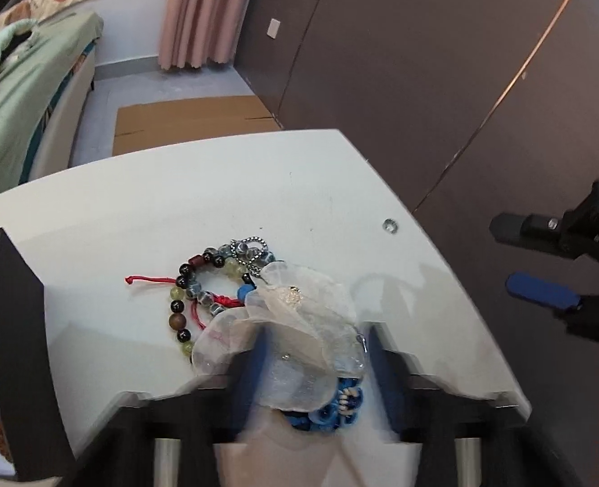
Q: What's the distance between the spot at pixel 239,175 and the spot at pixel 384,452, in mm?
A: 222 mm
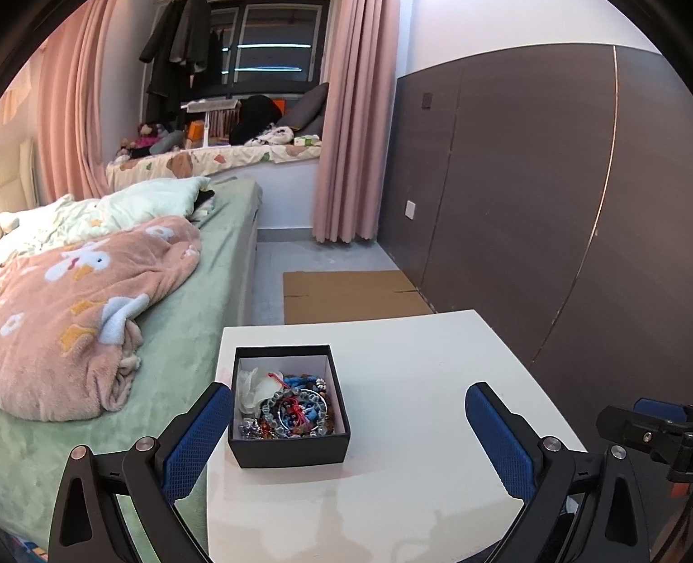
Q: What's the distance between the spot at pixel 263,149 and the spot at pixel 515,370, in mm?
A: 1673 mm
